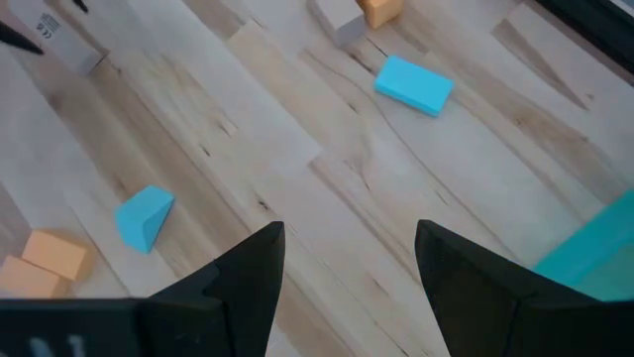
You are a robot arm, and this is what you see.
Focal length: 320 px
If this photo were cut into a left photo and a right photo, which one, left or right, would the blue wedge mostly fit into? left
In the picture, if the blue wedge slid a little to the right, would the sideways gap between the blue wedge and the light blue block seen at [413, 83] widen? no
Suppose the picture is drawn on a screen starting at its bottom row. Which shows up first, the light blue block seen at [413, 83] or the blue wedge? the blue wedge
